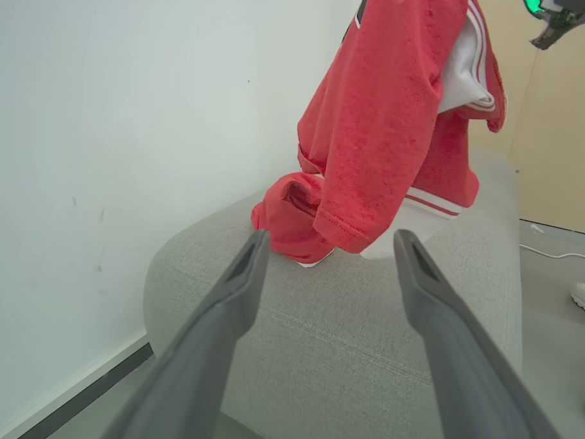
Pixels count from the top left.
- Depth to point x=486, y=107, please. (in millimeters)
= 218
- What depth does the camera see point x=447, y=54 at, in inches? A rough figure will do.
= 8
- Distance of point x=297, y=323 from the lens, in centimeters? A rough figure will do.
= 37
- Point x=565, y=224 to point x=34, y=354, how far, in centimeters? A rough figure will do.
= 183
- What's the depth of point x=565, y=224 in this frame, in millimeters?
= 1254
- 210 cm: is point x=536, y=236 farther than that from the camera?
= Nope.
